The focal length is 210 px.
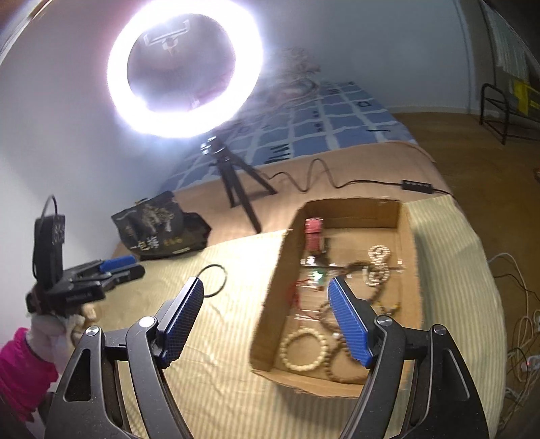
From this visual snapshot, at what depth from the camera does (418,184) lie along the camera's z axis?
0.323 meters

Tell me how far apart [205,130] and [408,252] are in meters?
0.359

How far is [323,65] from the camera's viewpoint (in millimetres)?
1105

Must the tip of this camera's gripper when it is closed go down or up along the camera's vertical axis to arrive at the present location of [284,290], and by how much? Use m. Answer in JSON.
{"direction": "down", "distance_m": 0.052}

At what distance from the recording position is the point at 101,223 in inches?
22.15

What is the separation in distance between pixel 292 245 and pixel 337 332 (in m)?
0.140

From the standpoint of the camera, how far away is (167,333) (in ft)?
0.222

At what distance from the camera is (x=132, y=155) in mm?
705

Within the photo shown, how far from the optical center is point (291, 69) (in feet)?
2.577

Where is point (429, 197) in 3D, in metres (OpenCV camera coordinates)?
(0.315, -0.053, 0.306)

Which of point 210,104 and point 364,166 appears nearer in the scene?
point 210,104

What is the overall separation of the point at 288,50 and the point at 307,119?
427 millimetres

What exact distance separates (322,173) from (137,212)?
1.417 ft

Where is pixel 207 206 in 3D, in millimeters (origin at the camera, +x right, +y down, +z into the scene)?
(-159, -48, 551)

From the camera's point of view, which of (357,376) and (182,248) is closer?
(357,376)

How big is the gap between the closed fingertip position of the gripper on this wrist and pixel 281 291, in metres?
0.145

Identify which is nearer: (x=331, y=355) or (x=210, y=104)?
(x=331, y=355)

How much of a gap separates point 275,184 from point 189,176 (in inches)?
17.09

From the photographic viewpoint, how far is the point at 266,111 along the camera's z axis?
1001 mm

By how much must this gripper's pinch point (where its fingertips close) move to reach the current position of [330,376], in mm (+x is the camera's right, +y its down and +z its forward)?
(75, 142, 58)

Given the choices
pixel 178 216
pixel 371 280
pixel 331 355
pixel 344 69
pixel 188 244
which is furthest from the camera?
pixel 344 69

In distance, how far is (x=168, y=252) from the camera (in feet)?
1.443

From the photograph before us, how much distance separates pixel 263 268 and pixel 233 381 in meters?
0.190

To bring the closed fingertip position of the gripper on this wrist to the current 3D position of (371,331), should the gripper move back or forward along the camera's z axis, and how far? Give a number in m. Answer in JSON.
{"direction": "back", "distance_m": 0.063}

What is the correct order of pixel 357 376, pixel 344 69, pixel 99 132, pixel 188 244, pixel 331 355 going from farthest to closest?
pixel 344 69 > pixel 99 132 > pixel 188 244 > pixel 331 355 > pixel 357 376

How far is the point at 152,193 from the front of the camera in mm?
807

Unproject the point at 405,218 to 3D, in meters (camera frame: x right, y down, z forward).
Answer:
(0.192, -0.008, 0.240)
